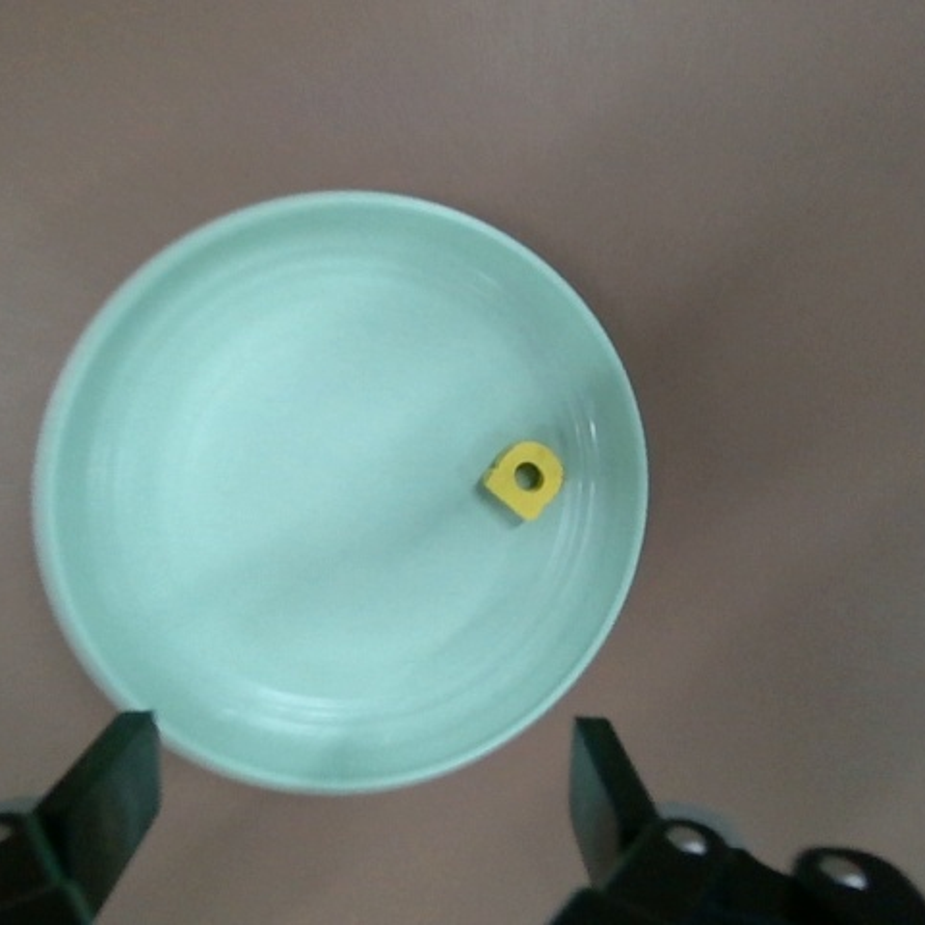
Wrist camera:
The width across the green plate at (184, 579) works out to 199 mm.
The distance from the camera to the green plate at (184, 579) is 254 mm.
